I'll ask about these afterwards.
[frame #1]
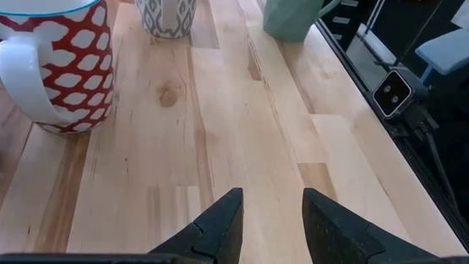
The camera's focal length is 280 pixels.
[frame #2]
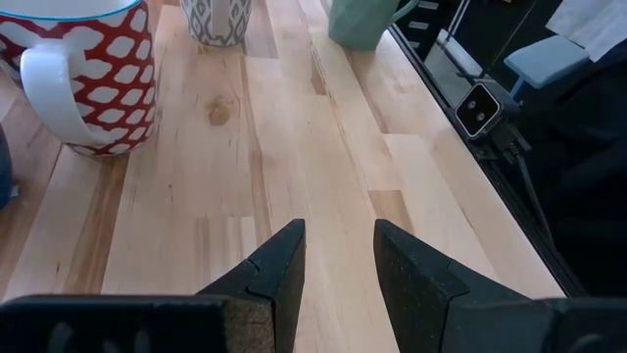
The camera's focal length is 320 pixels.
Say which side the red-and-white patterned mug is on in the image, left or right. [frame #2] left
